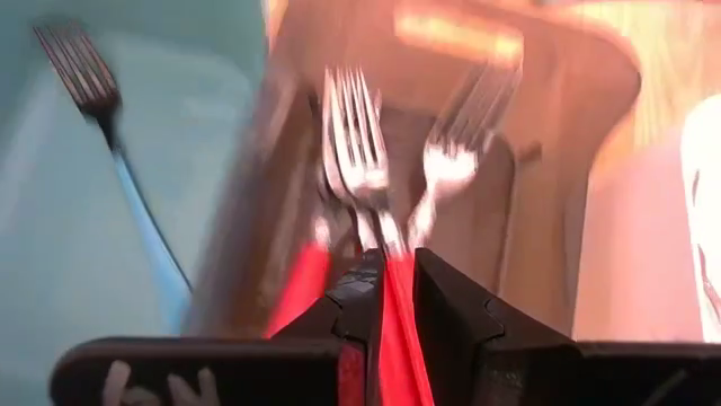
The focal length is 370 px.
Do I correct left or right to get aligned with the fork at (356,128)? left
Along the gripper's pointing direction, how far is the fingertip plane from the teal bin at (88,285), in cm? 5.1 cm
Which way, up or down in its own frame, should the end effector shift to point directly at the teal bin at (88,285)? down
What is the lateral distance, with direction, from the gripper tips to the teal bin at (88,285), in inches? left by 5.5 in
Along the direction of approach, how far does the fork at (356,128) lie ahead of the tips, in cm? 9.9 cm
